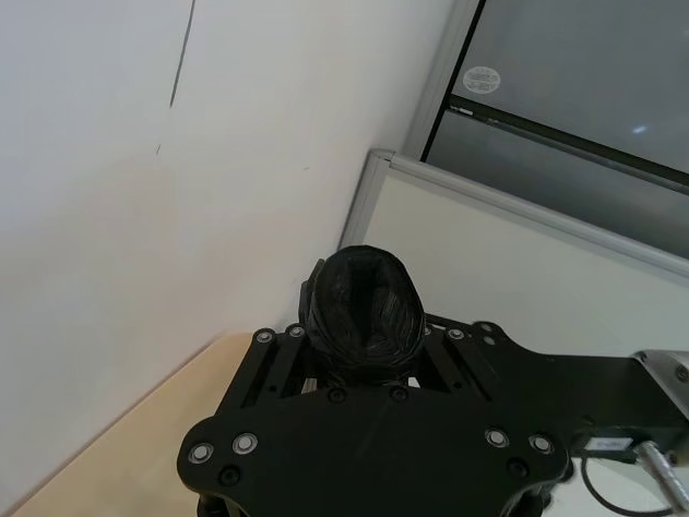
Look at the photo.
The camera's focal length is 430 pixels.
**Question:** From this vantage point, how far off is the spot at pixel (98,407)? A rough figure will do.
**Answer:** approx. 0.29 meters

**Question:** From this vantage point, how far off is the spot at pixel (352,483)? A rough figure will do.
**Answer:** approx. 0.10 meters

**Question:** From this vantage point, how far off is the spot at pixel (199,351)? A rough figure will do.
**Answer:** approx. 0.40 meters

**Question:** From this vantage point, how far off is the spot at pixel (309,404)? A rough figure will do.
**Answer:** approx. 0.12 meters

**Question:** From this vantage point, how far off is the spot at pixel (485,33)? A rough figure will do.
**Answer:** approx. 0.97 meters

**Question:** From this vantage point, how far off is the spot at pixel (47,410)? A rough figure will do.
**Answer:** approx. 0.24 meters

